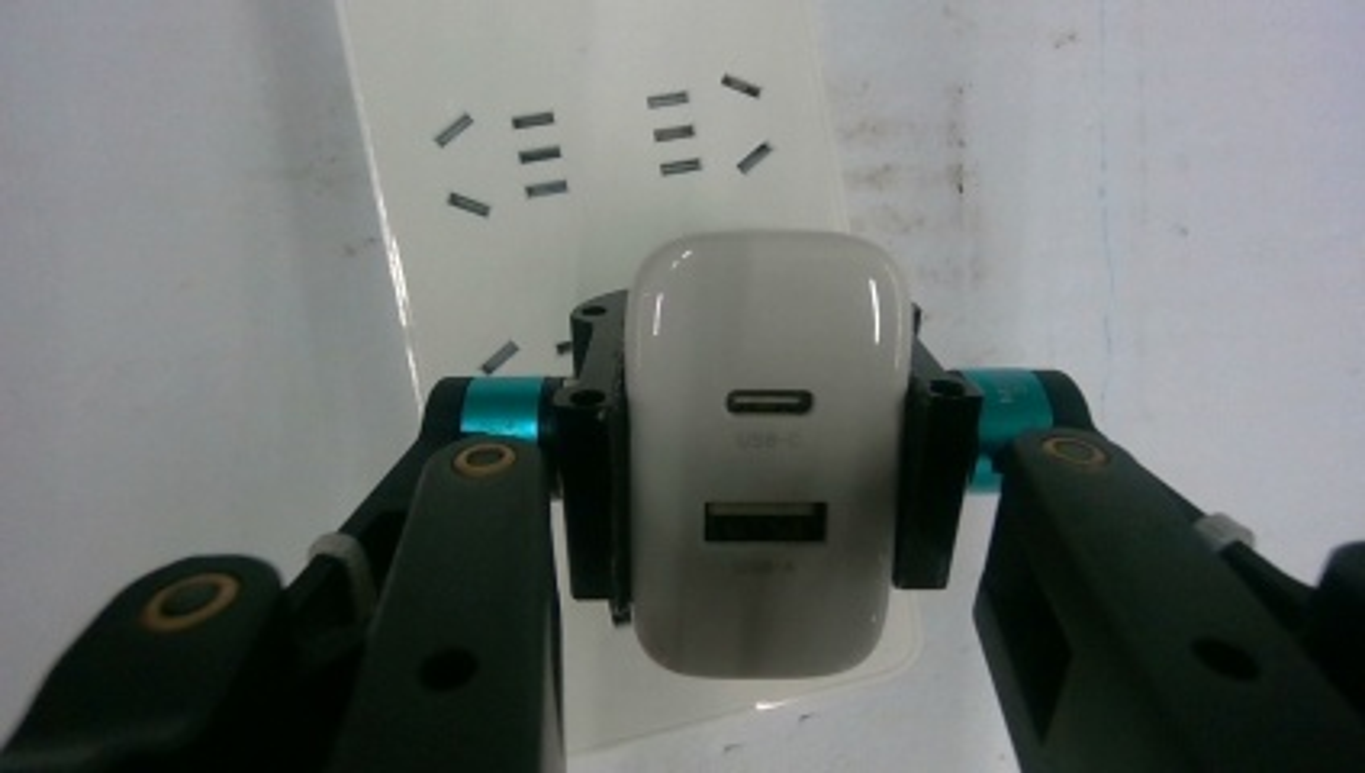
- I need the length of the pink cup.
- Not in this picture
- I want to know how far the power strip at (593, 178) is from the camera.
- 12.9 centimeters
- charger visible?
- Yes
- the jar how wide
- No jar in this image
